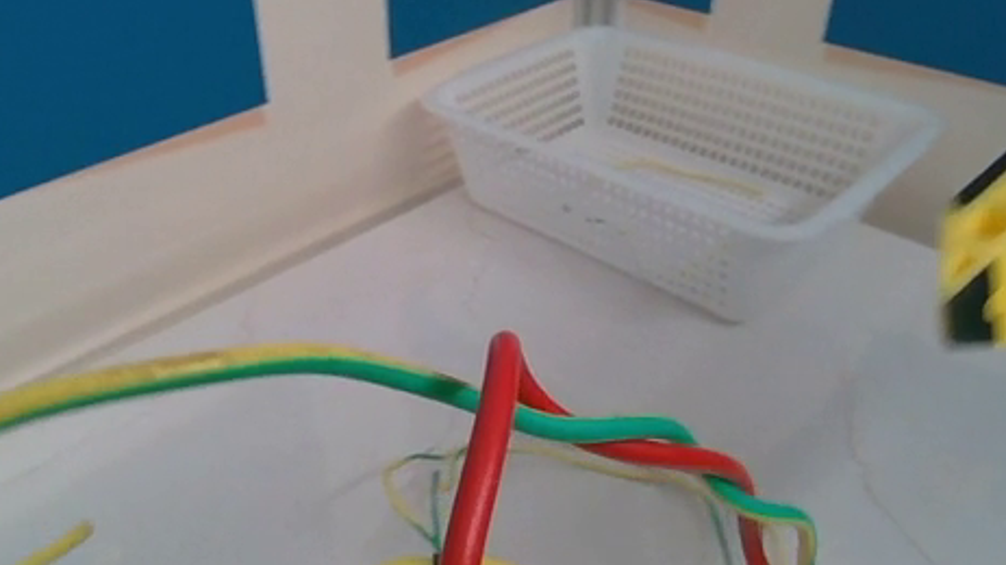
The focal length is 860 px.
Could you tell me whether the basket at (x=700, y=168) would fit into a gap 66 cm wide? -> yes
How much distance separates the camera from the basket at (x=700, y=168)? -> 79.7 cm
